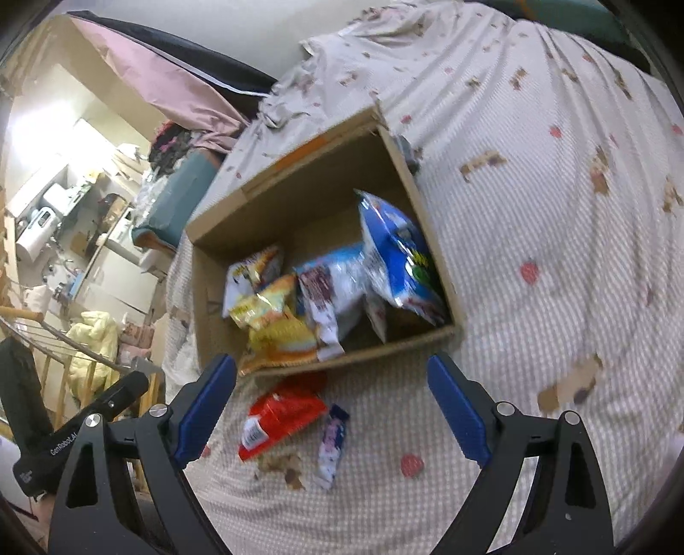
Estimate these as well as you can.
- depth from camera for pixel <244, 162>
Don't use digits.
- Seventy-one centimetres
- How far off is pixel <243, 325> from whoever took this picture? Don't use digits.
- Twenty-five centimetres
- camera-to-pixel <343, 68> minus camera-to-pixel <222, 390>? Don't use digits.
- Sixty-five centimetres
- Could you estimate how far pixel <345, 404> is from the camera? Don't use digits.
- Twenty-four centimetres
- distance camera pixel <199, 420>
Don't use digits.
- Seven centimetres
- Please determine how far apart pixel <199, 420> and pixel <343, 68> are. Don't use digits.
- One hundred ten centimetres
